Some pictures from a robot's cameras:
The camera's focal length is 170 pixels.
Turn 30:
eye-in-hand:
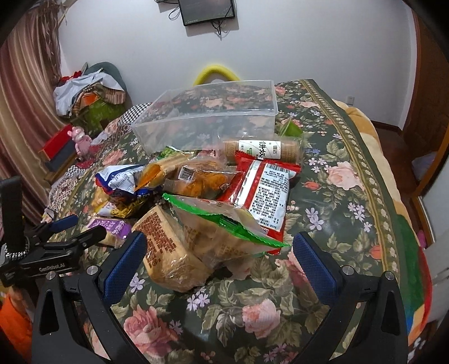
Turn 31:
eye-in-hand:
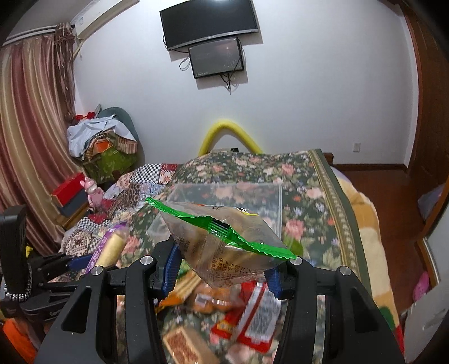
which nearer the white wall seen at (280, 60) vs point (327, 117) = white wall seen at (280, 60)
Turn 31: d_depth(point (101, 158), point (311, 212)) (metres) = 0.90
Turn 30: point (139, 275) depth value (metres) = 0.16
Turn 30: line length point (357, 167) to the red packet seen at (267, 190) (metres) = 0.16
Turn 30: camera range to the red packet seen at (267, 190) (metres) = 0.19
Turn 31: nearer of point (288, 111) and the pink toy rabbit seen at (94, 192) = pink toy rabbit seen at (94, 192)
